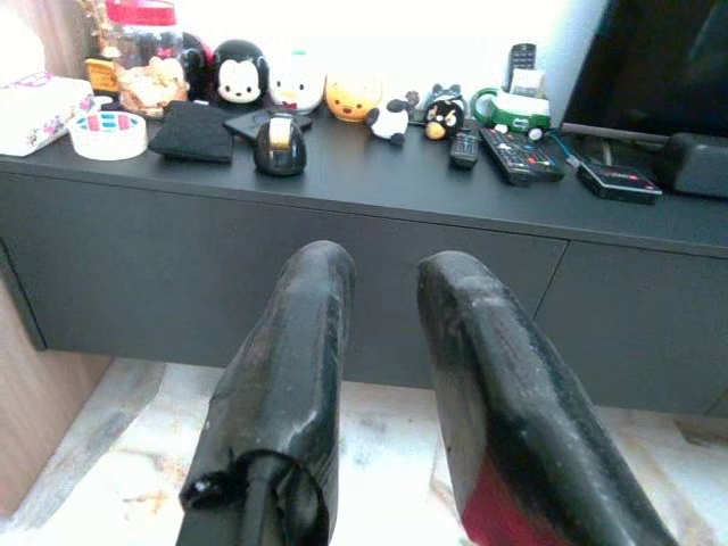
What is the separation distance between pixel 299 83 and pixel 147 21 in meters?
0.25

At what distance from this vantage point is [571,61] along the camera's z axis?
90.5cm

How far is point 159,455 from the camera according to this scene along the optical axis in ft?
2.94

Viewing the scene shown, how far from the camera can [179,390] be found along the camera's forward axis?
1026 millimetres

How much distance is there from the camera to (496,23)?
86.8 centimetres

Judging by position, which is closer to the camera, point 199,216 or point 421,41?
point 199,216

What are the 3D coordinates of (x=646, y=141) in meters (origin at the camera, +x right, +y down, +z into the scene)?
(0.525, -0.220, 0.836)

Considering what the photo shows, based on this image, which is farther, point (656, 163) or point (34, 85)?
point (656, 163)

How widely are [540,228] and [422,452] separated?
22.79 inches

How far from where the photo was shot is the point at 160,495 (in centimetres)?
83.3

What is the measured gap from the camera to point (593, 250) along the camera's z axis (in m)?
0.64

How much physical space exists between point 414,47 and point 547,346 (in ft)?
3.06

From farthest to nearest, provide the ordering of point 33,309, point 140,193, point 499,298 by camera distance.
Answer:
point 33,309
point 140,193
point 499,298

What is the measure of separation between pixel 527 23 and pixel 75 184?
81.5 centimetres

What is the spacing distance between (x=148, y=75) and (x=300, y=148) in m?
0.30

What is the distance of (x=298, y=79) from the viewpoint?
2.658 ft

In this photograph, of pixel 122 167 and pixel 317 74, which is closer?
pixel 122 167

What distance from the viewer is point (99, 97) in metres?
0.76

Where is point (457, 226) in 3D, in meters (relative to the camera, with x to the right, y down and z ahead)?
(0.133, -0.048, 0.624)

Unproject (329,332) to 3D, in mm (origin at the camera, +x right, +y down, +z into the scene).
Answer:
(-4, 10, 65)

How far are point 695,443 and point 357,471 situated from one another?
0.82m

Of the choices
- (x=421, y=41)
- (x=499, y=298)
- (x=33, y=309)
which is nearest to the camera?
(x=499, y=298)

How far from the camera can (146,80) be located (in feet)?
2.40
